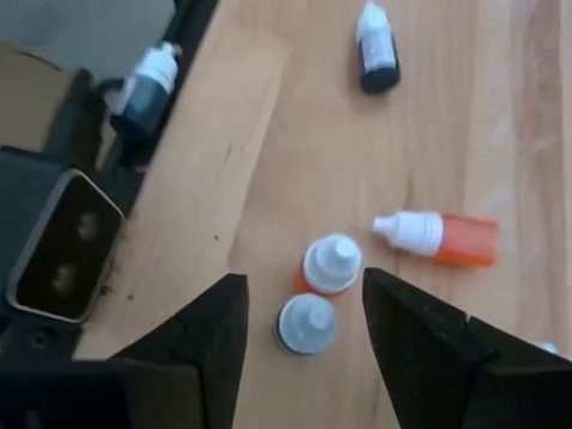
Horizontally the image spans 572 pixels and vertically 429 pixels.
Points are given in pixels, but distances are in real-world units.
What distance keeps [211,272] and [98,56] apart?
46.48 inches

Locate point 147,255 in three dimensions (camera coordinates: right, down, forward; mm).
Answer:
(-56, 16, 152)

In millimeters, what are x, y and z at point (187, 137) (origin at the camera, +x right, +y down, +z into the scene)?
(-44, -35, 172)

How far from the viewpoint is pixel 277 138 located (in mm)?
177

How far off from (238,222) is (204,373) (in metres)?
0.103

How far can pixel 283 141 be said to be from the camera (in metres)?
0.176

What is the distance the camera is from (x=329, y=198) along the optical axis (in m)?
0.169

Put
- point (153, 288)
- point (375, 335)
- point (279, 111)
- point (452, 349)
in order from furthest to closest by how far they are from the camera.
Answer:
point (279, 111), point (153, 288), point (375, 335), point (452, 349)

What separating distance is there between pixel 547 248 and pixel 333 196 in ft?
0.313

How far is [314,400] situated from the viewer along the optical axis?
140mm

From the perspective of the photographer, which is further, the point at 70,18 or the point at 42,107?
the point at 70,18

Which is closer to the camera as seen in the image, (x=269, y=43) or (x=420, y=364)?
(x=420, y=364)

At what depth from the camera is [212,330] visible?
2.68 inches

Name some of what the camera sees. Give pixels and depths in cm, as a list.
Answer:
- dark bottle (144, 88): 16.4 cm

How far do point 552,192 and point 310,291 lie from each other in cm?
12.8

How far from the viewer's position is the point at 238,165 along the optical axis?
170 mm

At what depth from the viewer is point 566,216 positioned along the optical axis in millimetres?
177

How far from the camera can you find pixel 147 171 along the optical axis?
16.5 cm
